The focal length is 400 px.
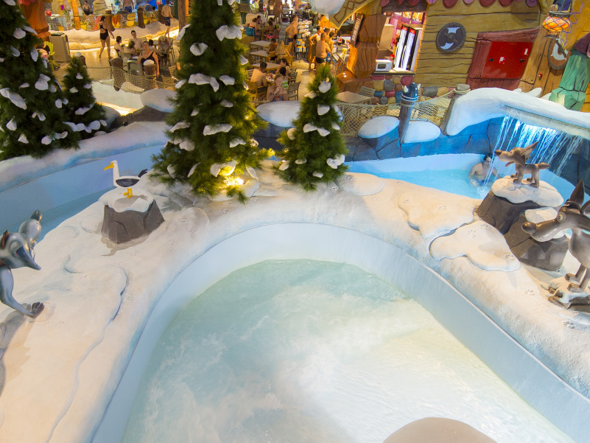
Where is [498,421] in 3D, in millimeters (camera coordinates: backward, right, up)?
(-4473, 1996, -2023)

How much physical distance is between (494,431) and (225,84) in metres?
4.91

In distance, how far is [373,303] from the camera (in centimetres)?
571

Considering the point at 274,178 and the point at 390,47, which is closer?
the point at 274,178

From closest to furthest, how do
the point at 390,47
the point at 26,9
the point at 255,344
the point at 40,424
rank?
the point at 40,424 → the point at 255,344 → the point at 26,9 → the point at 390,47

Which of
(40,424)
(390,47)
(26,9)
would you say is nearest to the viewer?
(40,424)

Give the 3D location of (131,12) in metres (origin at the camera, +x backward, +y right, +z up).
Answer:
(-19.50, -8.43, 10.66)

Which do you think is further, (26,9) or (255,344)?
(26,9)

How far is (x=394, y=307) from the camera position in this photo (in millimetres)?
5694

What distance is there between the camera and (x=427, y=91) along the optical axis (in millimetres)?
10455

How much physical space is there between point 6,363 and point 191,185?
11.3ft

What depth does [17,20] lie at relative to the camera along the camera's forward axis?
18.4 ft

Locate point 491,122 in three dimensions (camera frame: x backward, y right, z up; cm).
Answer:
(-922, 399, 207)

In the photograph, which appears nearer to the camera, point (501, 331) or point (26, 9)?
point (501, 331)

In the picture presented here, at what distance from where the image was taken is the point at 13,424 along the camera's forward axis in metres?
2.93

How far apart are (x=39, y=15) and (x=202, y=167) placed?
432 inches

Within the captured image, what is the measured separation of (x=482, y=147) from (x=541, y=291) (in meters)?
5.31

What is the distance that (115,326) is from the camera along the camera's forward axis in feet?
13.1

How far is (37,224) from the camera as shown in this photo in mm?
3471

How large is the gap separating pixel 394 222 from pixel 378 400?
2.59 m

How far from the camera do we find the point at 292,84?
10820 mm

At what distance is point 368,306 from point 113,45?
1417 centimetres

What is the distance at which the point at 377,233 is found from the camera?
244 inches
